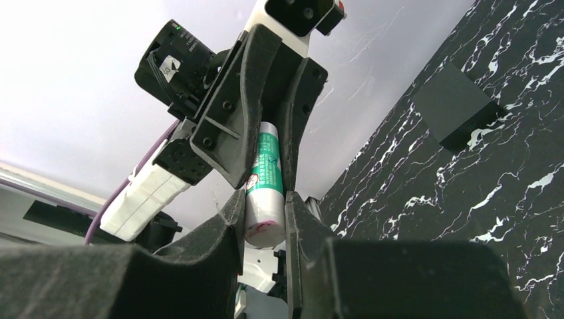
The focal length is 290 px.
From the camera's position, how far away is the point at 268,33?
0.20m

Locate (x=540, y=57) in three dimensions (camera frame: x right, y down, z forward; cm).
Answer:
(38.6, -15.7, 42.7)

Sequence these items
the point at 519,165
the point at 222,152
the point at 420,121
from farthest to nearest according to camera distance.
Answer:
the point at 420,121 > the point at 519,165 > the point at 222,152

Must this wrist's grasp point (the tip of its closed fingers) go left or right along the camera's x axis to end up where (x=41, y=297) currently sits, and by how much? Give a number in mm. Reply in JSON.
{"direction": "left", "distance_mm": 17}

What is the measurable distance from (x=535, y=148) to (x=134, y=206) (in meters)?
0.54

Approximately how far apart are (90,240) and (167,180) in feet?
0.55

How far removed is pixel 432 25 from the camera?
26.25 inches

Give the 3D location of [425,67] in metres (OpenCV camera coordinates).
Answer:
(0.328, -0.218, 0.658)

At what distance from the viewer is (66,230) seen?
862 millimetres

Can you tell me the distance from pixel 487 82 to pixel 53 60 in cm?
86.0

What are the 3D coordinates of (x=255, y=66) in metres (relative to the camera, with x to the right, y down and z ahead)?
(-0.018, -0.064, 0.192)

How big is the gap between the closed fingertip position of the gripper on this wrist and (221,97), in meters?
0.09

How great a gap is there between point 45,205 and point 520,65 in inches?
45.75

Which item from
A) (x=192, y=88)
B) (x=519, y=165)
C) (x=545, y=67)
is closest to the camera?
(x=192, y=88)

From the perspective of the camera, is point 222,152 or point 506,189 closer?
point 222,152

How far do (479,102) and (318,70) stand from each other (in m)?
0.37

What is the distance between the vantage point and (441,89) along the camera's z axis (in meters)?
0.54

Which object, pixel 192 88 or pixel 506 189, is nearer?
pixel 192 88

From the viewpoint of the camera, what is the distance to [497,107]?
17.48 inches

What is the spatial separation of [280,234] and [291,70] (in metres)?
0.14

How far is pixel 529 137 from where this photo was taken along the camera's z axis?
38.9 centimetres

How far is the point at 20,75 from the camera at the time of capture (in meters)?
0.62

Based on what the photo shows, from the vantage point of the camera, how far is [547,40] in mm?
429

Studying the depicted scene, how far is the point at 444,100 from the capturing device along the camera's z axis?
524 mm

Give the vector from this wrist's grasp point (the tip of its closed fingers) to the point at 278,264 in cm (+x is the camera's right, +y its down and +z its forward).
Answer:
(0.0, 17.0, 38.3)

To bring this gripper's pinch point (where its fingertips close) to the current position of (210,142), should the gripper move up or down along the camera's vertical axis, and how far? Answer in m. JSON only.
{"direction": "up", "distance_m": 0.031}

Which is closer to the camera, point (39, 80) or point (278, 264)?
point (278, 264)
